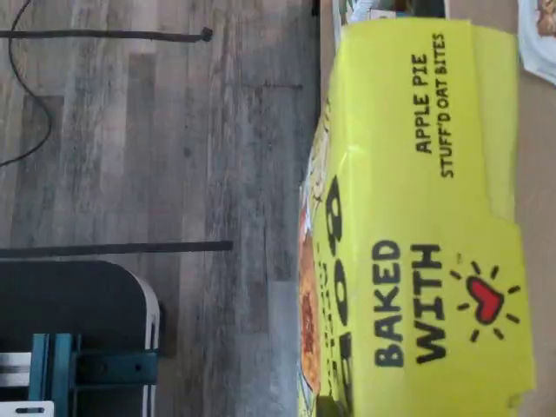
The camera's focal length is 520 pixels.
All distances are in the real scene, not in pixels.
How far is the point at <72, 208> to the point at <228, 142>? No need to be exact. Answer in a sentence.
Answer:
distance from the point at <72, 208> to the point at <228, 142> is roughly 0.34m
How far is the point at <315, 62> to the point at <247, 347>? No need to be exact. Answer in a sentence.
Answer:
distance from the point at <315, 62> to the point at <247, 347> is roughly 0.63m
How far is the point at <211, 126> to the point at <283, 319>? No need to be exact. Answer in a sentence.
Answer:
distance from the point at <211, 126> to the point at <283, 319> is roughly 0.43m
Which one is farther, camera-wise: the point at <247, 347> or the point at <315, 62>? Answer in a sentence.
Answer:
Of the point at <247, 347> and the point at <315, 62>, the one farther from the camera is the point at <315, 62>.
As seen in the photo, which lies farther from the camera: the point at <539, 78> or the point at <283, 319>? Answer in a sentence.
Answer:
Of the point at <539, 78> and the point at <283, 319>, the more distant from the viewpoint is the point at <283, 319>.
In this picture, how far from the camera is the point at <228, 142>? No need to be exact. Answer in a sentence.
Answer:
The point at <228, 142> has a depth from the camera of 1.11m.
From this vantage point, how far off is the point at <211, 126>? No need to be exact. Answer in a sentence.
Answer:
Judging by eye, the point at <211, 126> is 1.11m from the camera.
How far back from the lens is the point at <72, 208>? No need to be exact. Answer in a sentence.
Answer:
The depth of the point at <72, 208> is 1.05m.
